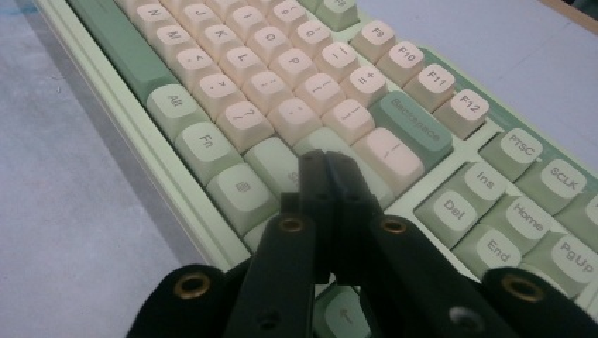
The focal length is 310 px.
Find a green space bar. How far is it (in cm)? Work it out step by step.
Pixel: (145, 73)
Edges: (106, 54), (136, 31)
Size in pixels = sqrt((136 - 106)^2 + (54 - 31)^2) = 38 px
True size ≈ 1.7 cm
Distance = focal length * true size / size in pixels = 310 * 1.7 / 38 = 13.9 cm
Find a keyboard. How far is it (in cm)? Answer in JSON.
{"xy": [237, 83], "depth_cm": 13.5}
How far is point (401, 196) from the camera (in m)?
0.120
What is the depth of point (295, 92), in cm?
13.9
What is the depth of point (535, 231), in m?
0.110
